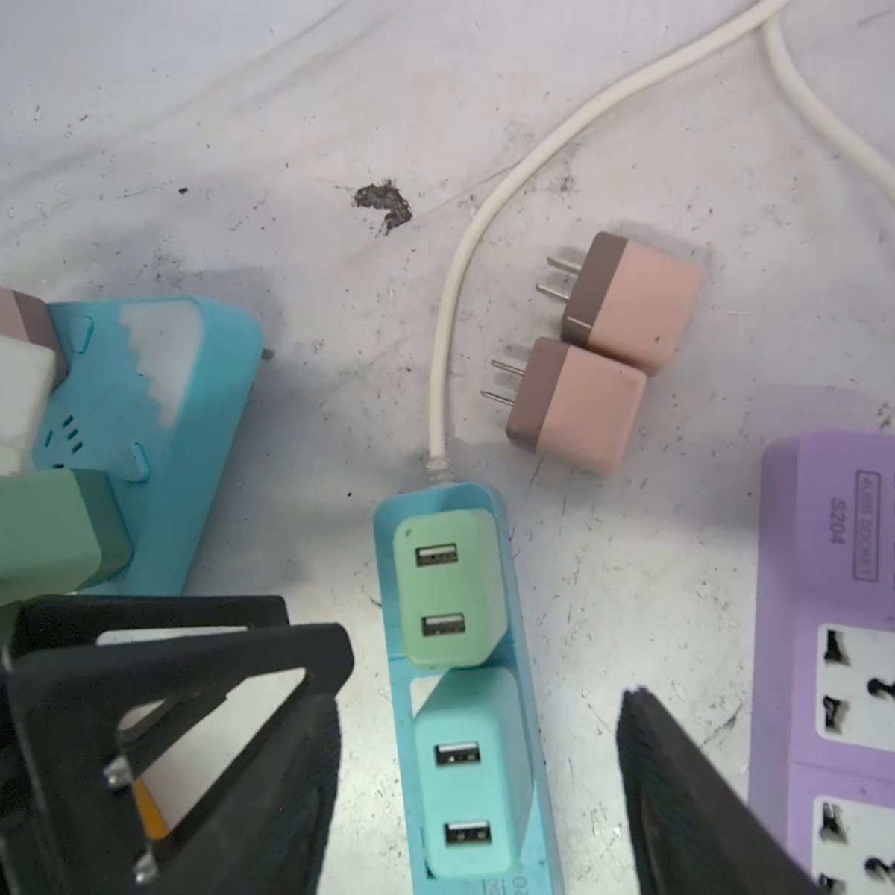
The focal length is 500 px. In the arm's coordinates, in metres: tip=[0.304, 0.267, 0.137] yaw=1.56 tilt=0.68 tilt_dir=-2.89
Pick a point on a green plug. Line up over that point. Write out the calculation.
Green plug: at (447, 590)
Going straight down, the gripper lands at: (520, 630)
Gap right in the picture ≈ -0.015 m
Gap up in the picture ≈ 0.017 m
Picture right, in the arm's axes = (cos(yaw), sin(yaw)) = (cos(1.56), sin(1.56)) = (0.011, 1.000)
Picture up, in the arm's axes = (-sin(yaw), cos(yaw)) = (-1.000, 0.011)
Move = gap right × picture right + gap up × picture up = -0.015 × (0.011, 1.000) + 0.017 × (-1.000, 0.011) = (-0.017, -0.015) m
Target = tip + move = (0.304, 0.267) + (-0.017, -0.015) = (0.287, 0.252) m
Distance to move = √((-0.017)² + (-0.015)²) = 0.023 m
Already lined up (within 0.02 m)? 0.023 ≥ 0.02, so no
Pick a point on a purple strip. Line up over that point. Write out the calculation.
Purple strip: at (859, 620)
Going straight down, the gripper lands at: (520, 630)
Gap right in the picture ≈ 0.111 m
Gap up in the picture ≈ 0.004 m
Picture right, in the arm's axes = (cos(yaw), sin(yaw)) = (cos(1.56), sin(1.56)) = (0.011, 1.000)
Picture up, in the arm's axes = (-sin(yaw), cos(yaw)) = (-1.000, 0.011)
Move = gap right × picture right + gap up × picture up = 0.111 × (0.011, 1.000) + 0.004 × (-1.000, 0.011) = (-0.003, 0.111) m
Target = tip + move = (0.304, 0.267) + (-0.003, 0.111) = (0.301, 0.378) m
Distance to move = √((-0.003)² + 0.111²) = 0.111 m
Already lined up (within 0.02 m)? 0.111 ≥ 0.02, so no
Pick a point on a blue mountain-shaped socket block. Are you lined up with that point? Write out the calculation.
Blue mountain-shaped socket block: at (145, 433)
Going straight down, the gripper lands at: (520, 630)
Gap right in the picture ≈ -0.150 m
Gap up in the picture ≈ 0.070 m
Picture right, in the arm's axes = (cos(yaw), sin(yaw)) = (cos(1.56), sin(1.56)) = (0.011, 1.000)
Picture up, in the arm's axes = (-sin(yaw), cos(yaw)) = (-1.000, 0.011)
Move = gap right × picture right + gap up × picture up = -0.150 × (0.011, 1.000) + 0.070 × (-1.000, 0.011) = (-0.072, -0.149) m
Target = tip + move = (0.304, 0.267) + (-0.072, -0.149) = (0.232, 0.118) m
Distance to move = √((-0.072)² + (-0.149)²) = 0.165 m
Lined up (within 0.02 m)? 0.165 ≥ 0.02, so no
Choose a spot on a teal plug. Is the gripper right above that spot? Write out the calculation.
Teal plug: at (468, 791)
Going straight down, the gripper lands at: (520, 630)
Gap right in the picture ≈ -0.010 m
Gap up in the picture ≈ -0.031 m
Picture right, in the arm's axes = (cos(yaw), sin(yaw)) = (cos(1.56), sin(1.56)) = (0.011, 1.000)
Picture up, in the arm's axes = (-sin(yaw), cos(yaw)) = (-1.000, 0.011)
Move = gap right × picture right + gap up × picture up = -0.010 × (0.011, 1.000) + (-0.031) × (-1.000, 0.011) = (0.031, -0.010) m
Target = tip + move = (0.304, 0.267) + (0.031, -0.010) = (0.335, 0.257) m
Distance to move = √(0.031² + (-0.010)²) = 0.033 m
Lined up (within 0.02 m)? 0.033 ≥ 0.02, so no
